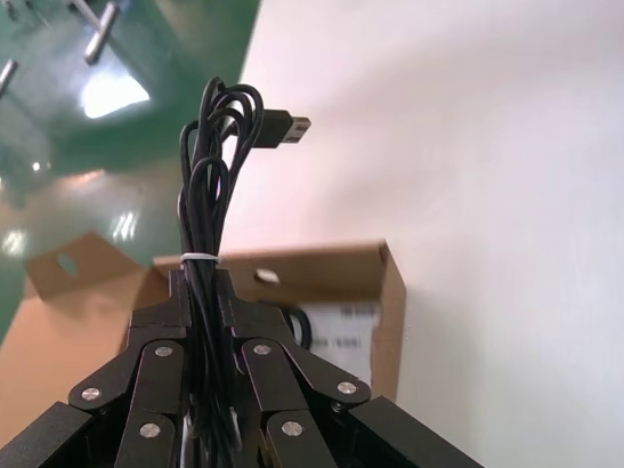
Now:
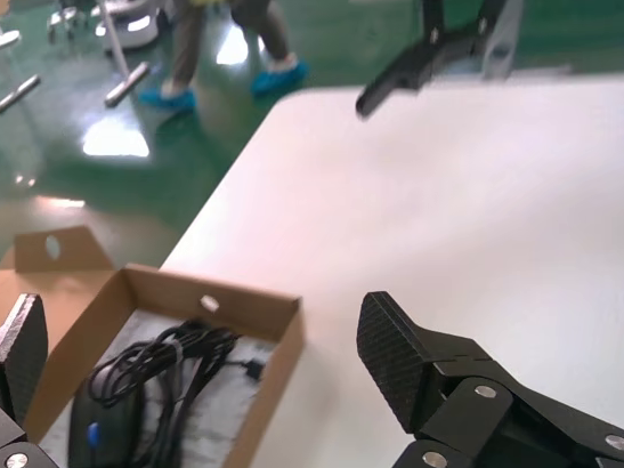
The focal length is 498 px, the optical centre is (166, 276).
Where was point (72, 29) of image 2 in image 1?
out of view
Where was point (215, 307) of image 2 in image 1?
[276, 279]
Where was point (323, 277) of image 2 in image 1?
[400, 192]
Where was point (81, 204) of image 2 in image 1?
[102, 172]
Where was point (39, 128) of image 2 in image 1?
[34, 111]
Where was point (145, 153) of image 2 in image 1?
[145, 96]
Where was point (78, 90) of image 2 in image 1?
[56, 58]
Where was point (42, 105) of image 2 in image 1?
[29, 87]
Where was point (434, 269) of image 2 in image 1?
[553, 132]
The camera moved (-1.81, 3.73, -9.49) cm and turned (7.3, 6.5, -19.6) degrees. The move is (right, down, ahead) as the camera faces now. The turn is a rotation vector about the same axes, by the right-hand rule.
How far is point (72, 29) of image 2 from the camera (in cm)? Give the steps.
Same point in image 1: out of view, so can't triangulate
Estimated depth ≈ 478.5 cm
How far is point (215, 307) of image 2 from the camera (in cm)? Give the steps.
Same point in image 1: (276, 279)
Lens distortion: small
Without the rotation = (276, 279) rotated by (-7.3, -6.5, 19.6) degrees = (202, 368)
Parallax in y = 368 - 307 = 61 px
Pixels from centre = 368 - 276 = 92 px
Depth = (focal length × move down - pixels from centre × move ahead) / parallax = (498 × 3.73 - 92 × (-9.49)) / 61 = (1857.54 - (-873.08)) / 61 = 2730.62 / 61 = 44.8 cm
